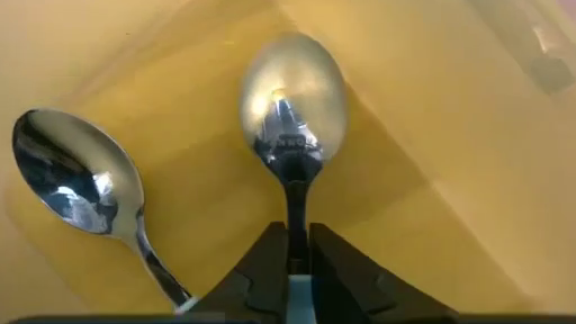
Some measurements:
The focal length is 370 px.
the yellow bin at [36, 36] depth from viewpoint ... 10.9 centimeters
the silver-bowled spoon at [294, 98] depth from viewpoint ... 9.6 centimeters
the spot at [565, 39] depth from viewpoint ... 11.2 centimeters
